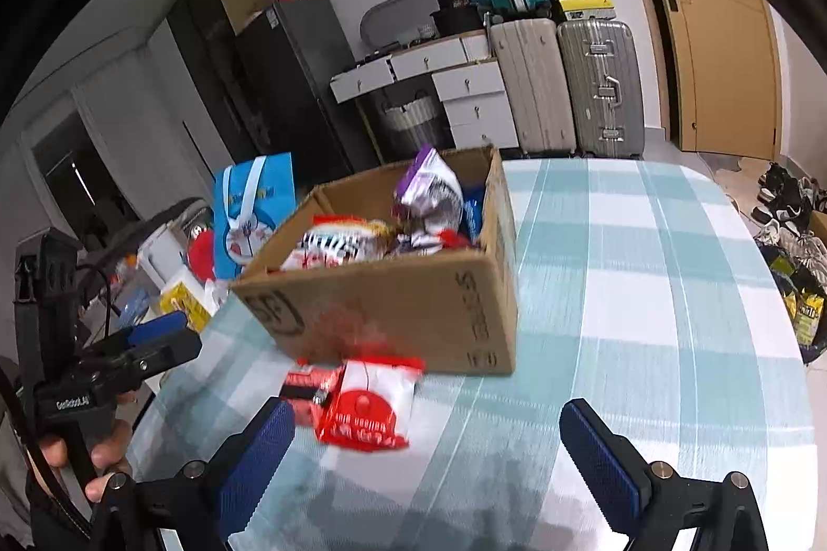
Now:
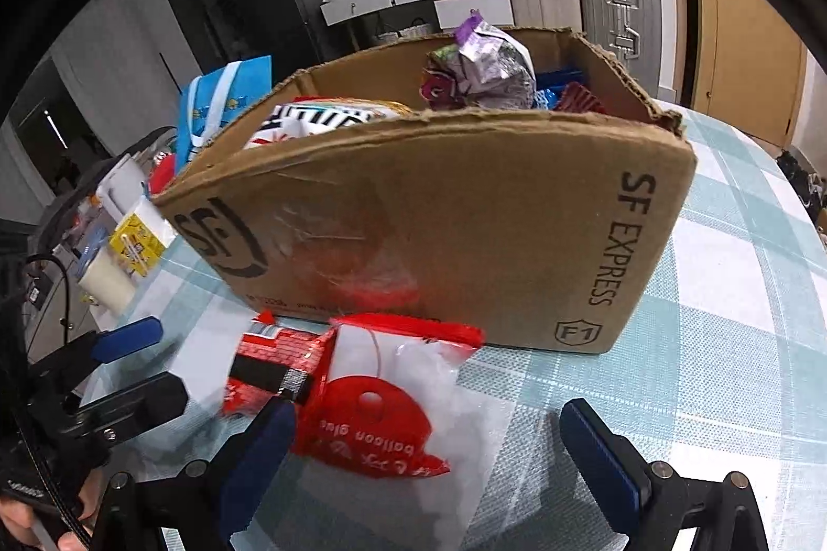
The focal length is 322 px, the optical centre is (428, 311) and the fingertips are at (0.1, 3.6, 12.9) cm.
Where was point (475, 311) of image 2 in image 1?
[420, 350]
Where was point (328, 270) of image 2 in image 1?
[340, 331]
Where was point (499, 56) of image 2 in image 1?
[430, 192]
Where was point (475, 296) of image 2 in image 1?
[418, 342]
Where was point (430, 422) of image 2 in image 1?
[395, 412]
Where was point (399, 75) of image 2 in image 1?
[381, 194]
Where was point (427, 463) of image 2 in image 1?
[394, 436]
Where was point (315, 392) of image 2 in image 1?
[333, 401]
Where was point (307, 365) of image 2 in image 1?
[328, 386]
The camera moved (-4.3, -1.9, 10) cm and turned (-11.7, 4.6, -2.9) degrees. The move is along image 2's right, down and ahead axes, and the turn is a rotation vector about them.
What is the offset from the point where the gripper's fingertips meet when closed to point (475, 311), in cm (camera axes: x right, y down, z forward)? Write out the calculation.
In image 1: (420, 350)
Lens distortion: small
Without the rotation = (420, 350) rotated by (11.7, -4.6, 2.9) degrees = (394, 283)
Shift in x = 394 - 475 = -81 px
Pixels from centre = 394 - 428 = -34 px
Depth = (focal length * move right - pixels from centre * move ahead) / shift = (322 * (-4.3) - (-34) * 10) / (-81) = (-1384.6 - (-340)) / (-81) = -1044.6 / (-81) = 12.9 cm
Right of the camera = (x - centre x) * depth / focal length = (475 - 428) * 12.9 / 322 = 1.9 cm
Down from the camera = (y - centre y) * depth / focal length = (311 - 311) * 12.9 / 322 = 0.0 cm
From the fingertips = (right, down, depth) - fingertips = (1.9, 0.0, 12.9) - (0.1, 3.6, 12.9) = (1.8, -3.6, 0.0) cm
If I closed now, would that point be between the fingertips? no
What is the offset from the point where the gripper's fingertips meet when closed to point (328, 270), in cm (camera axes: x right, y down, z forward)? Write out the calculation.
In image 1: (340, 331)
Lens distortion: small
Without the rotation = (340, 331) rotated by (11.7, -4.6, 2.9) degrees = (311, 259)
Shift in x = 311 - 328 = -17 px
Pixels from centre = 311 - 428 = -117 px
Depth = (focal length * move right - pixels from centre * move ahead) / shift = (322 * (-4.3) - (-117) * 10) / (-17) = (-1384.6 - (-1170)) / (-17) = -214.6 / (-17) = 12.6 cm
Right of the camera ~ -4.1 cm
Down from the camera ~ -1.7 cm
From the fingertips = (right, down, depth) - fingertips = (-4.1, -1.7, 12.6) - (0.1, 3.6, 12.9) = (-4.2, -5.3, -0.3) cm
If I closed now, would that point be between the fingertips? no
